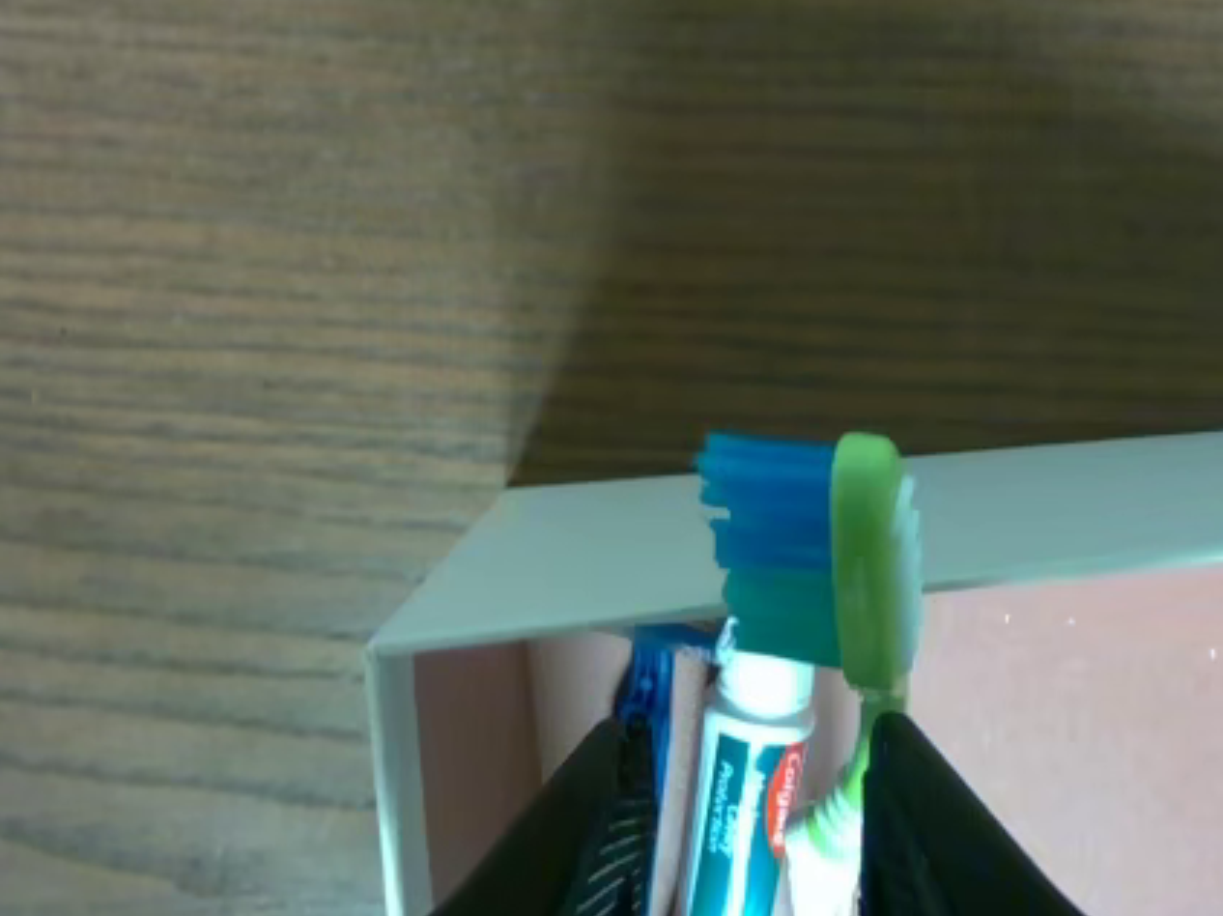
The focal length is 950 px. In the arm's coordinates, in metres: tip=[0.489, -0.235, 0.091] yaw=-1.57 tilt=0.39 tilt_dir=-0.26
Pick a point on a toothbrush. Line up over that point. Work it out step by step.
Toothbrush: at (801, 592)
Going straight down, the gripper lands at: (679, 559)
Error right in the picture ≈ 0.006 m
Error up in the picture ≈ 0.020 m (measured in the arm's xy plane; from this camera angle, the point appears below the landing spot)
Picture right, in the arm's axes = (cos(yaw), sin(yaw)) = (cos(-1.57), sin(-1.57)) = (0.001, -1.000)
Picture up, in the arm's axes = (-sin(yaw), cos(yaw)) = (1.000, 0.001)
Move = error right · picture right + error up · picture up = 0.006 · (0.001, -1.000) + 0.020 · (1.000, 0.001) = (0.020, -0.006) m
Goal = tip + move = (0.489, -0.235) + (0.020, -0.006) = (0.509, -0.241) m
Length of the move = √(0.020² + (-0.006)²) = 0.021 m
Lined up already (within 0.02 m)? 0.021 ≥ 0.02, so no
